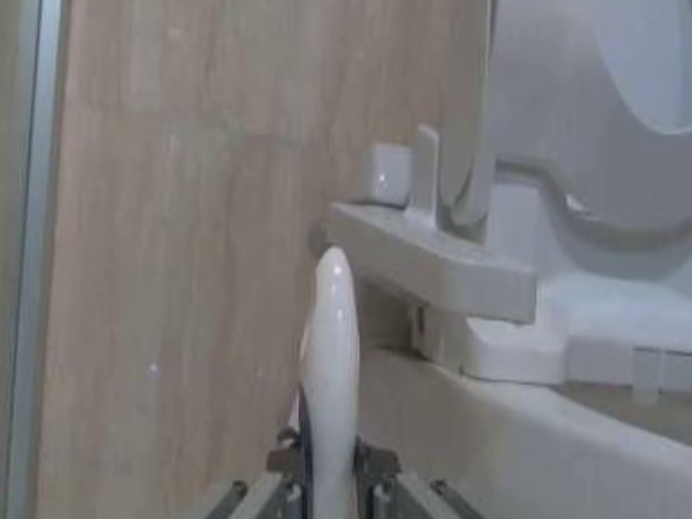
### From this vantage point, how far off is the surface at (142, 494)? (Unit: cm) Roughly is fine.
around 67 cm

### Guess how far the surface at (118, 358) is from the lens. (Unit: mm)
around 669 mm

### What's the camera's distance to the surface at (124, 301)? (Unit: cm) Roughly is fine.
around 67 cm

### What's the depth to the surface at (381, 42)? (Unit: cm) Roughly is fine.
around 80 cm

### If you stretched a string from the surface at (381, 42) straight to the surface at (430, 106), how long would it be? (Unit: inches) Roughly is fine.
around 4 in

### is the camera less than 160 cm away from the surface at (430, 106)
yes

